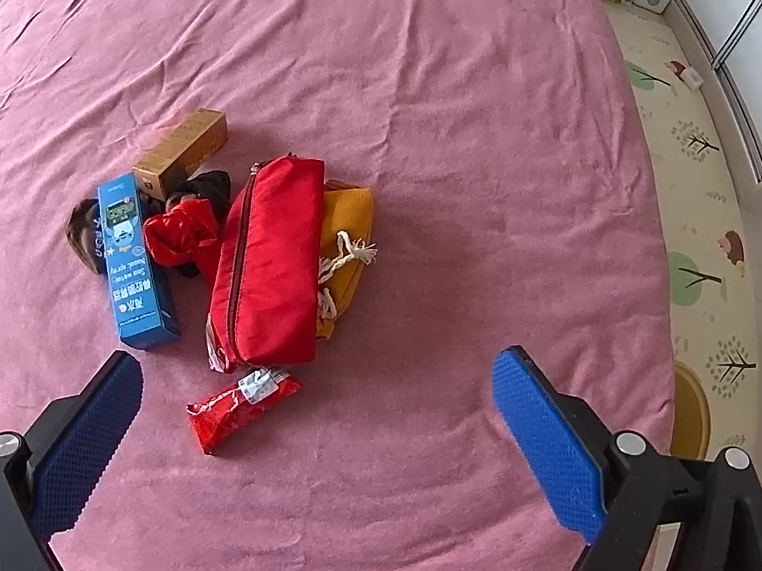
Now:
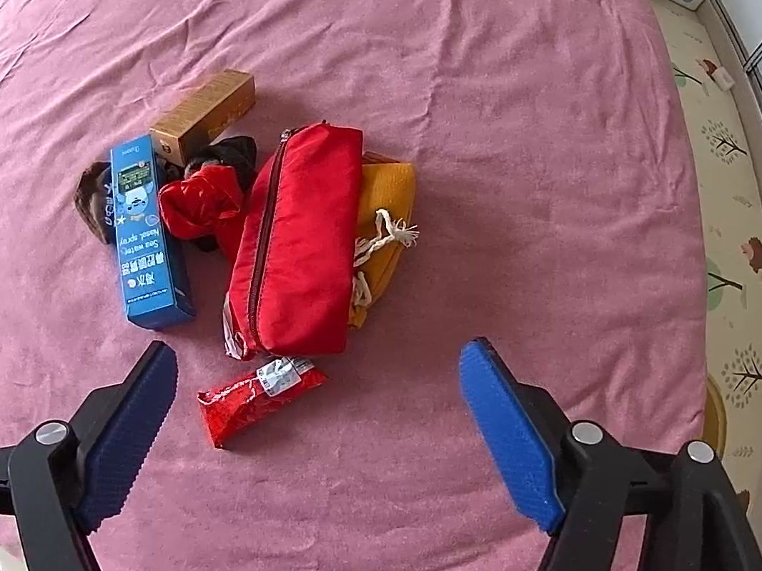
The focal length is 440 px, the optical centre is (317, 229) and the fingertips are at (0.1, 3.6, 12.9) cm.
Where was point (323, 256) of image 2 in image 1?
[291, 275]
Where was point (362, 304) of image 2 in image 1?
[328, 317]
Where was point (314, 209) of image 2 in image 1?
[282, 234]
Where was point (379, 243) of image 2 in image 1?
[340, 261]
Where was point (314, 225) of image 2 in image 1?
[282, 248]
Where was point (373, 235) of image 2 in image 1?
[335, 255]
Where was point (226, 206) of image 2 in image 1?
[204, 235]
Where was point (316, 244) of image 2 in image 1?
[284, 265]
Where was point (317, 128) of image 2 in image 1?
[283, 161]
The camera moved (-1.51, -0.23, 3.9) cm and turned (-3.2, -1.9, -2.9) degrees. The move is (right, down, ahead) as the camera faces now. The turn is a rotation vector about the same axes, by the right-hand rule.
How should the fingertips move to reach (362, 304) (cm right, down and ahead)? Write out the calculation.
Same point in image 1: (328, 317)
Lens distortion: small
Corrected for the turn = (328, 317) rotated by (3.2, 1.9, 2.9) degrees = (339, 293)
Disparity in x = 339 − 362 = -23 px
Pixels from centre = 339 − 317 = 22 px
Depth = (focal length × move right − pixels from centre × move ahead) / disparity = (440 × (-1.51) − 22 × 3.9) / (-23) = (-664.4 − 85.8) / (-23) = -750.2 / (-23) = 32.6 cm
Right of the camera = (x − centre x) × depth / focal length = (362 − 317) × 32.6 / 440 = 3.3 cm
Down from the camera = (y − centre y) × depth / focal length = (304 − 229) × 32.6 / 440 = 5.6 cm
Offset = (right, down, depth) − fingertips = (3.3, 5.6, 32.6) − (0.1, 3.6, 12.9) = (3.2, 2.0, 19.7) cm
Would the fingertips close on that exact spot? no
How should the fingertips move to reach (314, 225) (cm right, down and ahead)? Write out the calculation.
Same point in image 1: (282, 248)
Lens distortion: small
Corrected for the turn = (282, 248) rotated by (3.2, 1.9, 2.9) degrees = (296, 222)
Disparity in x = 296 − 314 = -18 px
Pixels from centre = 296 − 317 = -21 px
Depth = (focal length × move right − pixels from centre × move ahead) / disparity = (440 × (-1.51) − (-21) × 3.9) / (-18) = (-664.4 − (-81.9)) / (-18) = -582.5 / (-18) = 32.4 cm
Right of the camera = (x − centre x) × depth / focal length = (314 − 317) × 32.4 / 440 = -0.2 cm
Down from the camera = (y − centre y) × depth / focal length = (225 − 229) × 32.4 / 440 = -0.3 cm
Offset = (right, down, depth) − fingertips = (-0.2, -0.3, 32.4) − (0.1, 3.6, 12.9) = (-0.3, -3.9, 19.5) cm
Would the fingertips close on that exact spot? no
